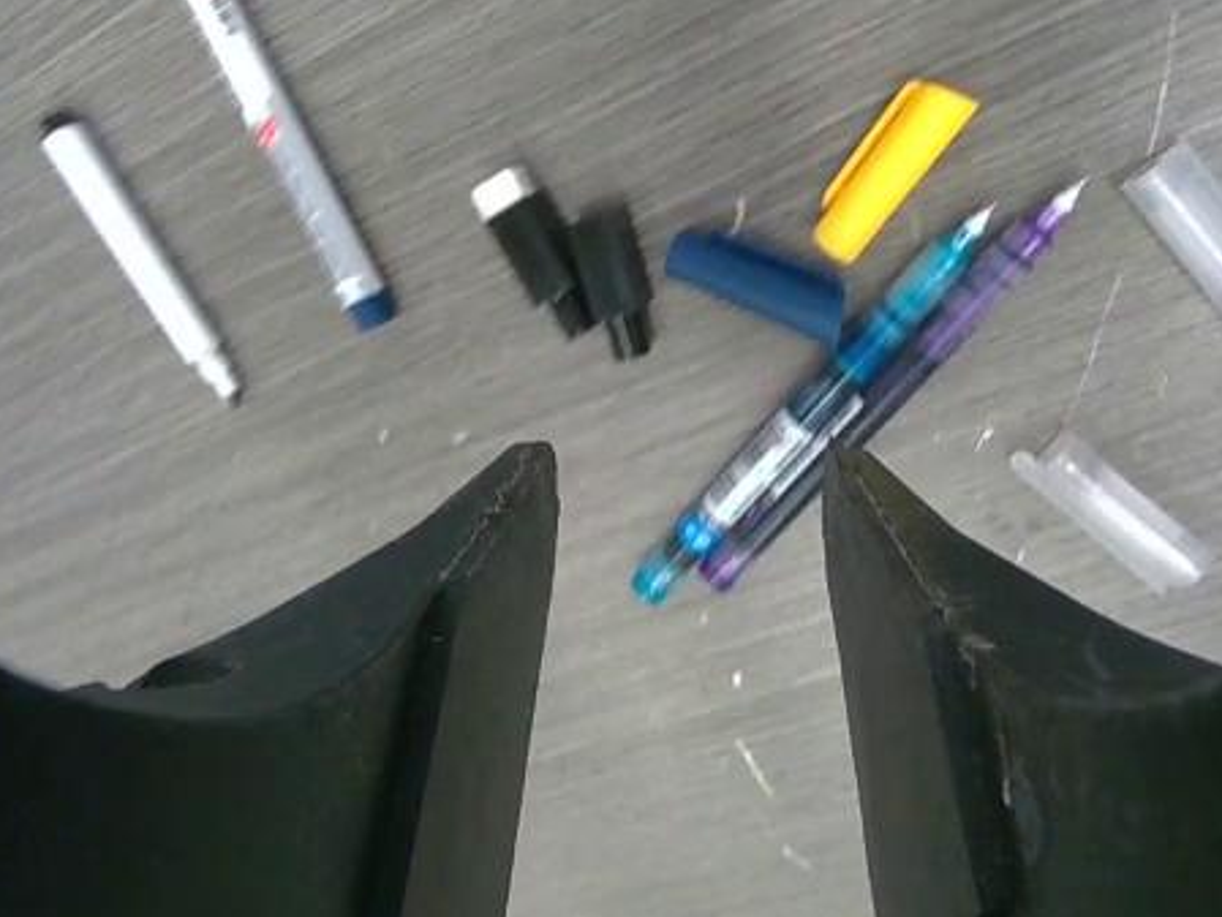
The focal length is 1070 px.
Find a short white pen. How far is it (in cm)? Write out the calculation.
Pixel: (72, 151)
Edges: (50, 115), (234, 404)
Span in pixels = √((234 - 50)² + (404 - 115)²) = 343 px
Actual span ≈ 8.7 cm
Depth = focal length × actual span / span in pixels = 1070 × 8.7 / 343 = 27.1 cm
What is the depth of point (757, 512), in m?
0.244
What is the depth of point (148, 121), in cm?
26.7
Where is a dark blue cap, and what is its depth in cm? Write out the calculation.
Pixel: (755, 278)
Edges: (676, 240), (842, 315)
Span in pixels = √((842 - 676)² + (315 - 240)²) = 182 px
Actual span ≈ 4.0 cm
Depth = focal length × actual span / span in pixels = 1070 × 4.0 / 182 = 23.5 cm
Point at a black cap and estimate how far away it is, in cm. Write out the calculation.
Pixel: (605, 238)
Edges: (593, 207), (638, 355)
Span in pixels = √((638 - 593)² + (355 - 207)²) = 155 px
Actual span ≈ 3.5 cm
Depth = focal length × actual span / span in pixels = 1070 × 3.5 / 155 = 24.2 cm
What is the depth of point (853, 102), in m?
0.227
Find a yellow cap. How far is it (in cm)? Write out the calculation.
Pixel: (923, 118)
Edges: (821, 245), (948, 89)
Span in pixels = √((948 - 821)² + (245 - 89)²) = 201 px
Actual span ≈ 4.0 cm
Depth = focal length × actual span / span in pixels = 1070 × 4.0 / 201 = 21.3 cm
